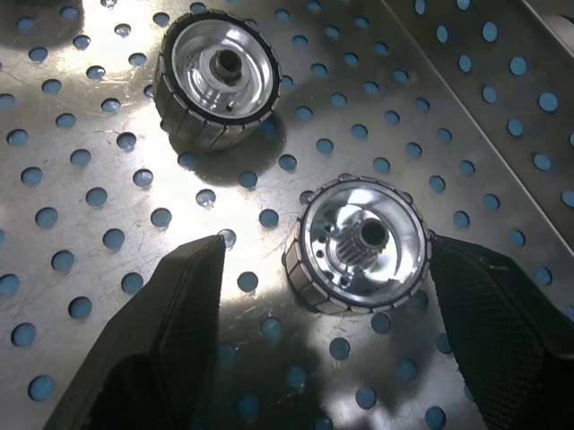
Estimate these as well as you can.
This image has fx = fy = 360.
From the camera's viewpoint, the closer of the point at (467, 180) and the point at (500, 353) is the point at (500, 353).
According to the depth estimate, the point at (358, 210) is 9.7 cm from the camera.
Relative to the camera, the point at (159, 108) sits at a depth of 10.9 cm.
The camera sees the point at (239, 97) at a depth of 11.0 cm.
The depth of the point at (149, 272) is 10.1 cm.
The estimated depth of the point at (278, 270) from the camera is 10.8 cm.
